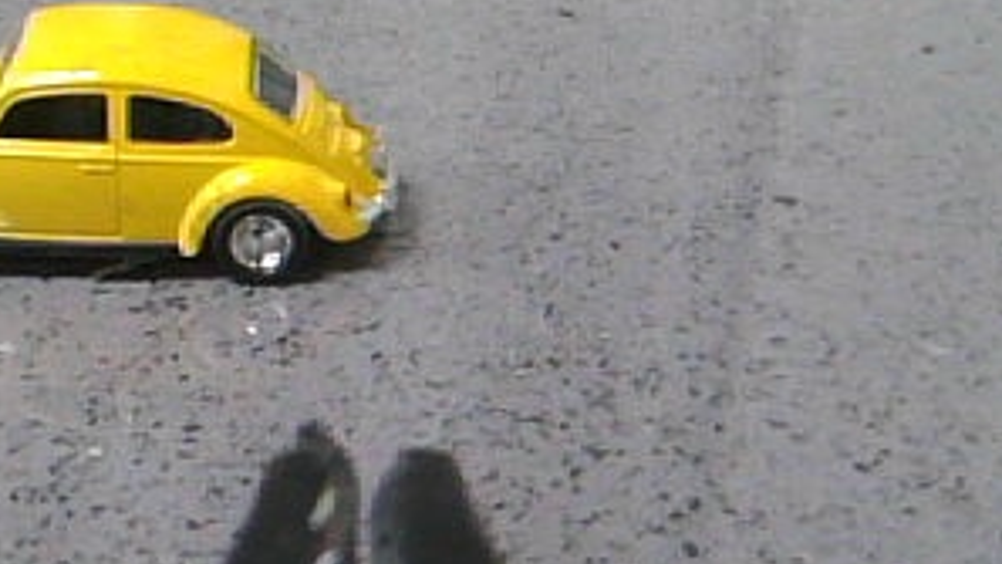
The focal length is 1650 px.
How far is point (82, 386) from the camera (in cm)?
27.3
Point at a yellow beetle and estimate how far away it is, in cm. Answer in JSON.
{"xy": [129, 126], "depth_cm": 29.3}
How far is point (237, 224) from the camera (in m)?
0.298
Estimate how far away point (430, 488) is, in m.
0.107
